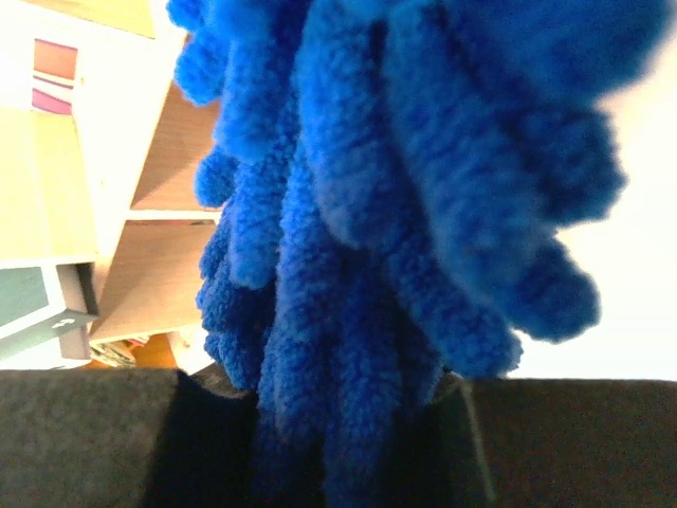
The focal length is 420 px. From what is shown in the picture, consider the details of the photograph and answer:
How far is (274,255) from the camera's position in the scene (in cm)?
7.3

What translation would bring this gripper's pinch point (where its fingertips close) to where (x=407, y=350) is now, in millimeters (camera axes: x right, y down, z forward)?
(13, -3, -83)

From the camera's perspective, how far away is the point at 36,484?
2.9 cm

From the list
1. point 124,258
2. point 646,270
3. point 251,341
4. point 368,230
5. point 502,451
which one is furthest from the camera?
point 124,258

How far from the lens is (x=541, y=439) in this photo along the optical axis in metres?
0.032

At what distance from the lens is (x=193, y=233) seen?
0.587m

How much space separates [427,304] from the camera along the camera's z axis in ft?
0.199

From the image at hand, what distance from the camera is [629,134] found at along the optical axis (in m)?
0.261

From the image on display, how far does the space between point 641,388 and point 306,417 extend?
4.3cm

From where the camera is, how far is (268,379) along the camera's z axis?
6.8 cm

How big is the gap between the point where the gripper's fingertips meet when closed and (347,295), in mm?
84

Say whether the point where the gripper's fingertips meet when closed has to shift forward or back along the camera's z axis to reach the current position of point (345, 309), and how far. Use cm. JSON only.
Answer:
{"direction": "back", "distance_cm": 8.3}

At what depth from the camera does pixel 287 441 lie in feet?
0.205

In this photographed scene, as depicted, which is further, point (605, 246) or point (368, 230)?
point (605, 246)

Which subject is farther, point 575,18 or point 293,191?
point 293,191

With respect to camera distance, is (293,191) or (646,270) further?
(646,270)

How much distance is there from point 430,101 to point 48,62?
369 mm

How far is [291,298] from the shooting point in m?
0.066

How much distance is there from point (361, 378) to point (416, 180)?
3.0 cm

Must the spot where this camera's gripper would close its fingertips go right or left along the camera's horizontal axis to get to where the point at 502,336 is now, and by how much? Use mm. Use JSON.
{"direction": "right", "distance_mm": 25}

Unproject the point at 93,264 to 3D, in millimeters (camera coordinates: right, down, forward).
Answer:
(-189, 4, 323)

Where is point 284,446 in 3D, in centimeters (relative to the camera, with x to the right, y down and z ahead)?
(-0.8, 2.9, 6.4)

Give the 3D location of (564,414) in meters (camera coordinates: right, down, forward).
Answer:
(0.018, 0.012, 0.033)

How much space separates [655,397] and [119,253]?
0.555 m

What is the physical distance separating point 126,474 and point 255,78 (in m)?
0.051

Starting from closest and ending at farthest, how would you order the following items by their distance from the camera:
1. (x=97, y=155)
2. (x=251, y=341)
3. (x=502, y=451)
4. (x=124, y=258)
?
(x=502, y=451) → (x=251, y=341) → (x=97, y=155) → (x=124, y=258)

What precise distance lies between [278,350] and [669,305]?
27.9cm
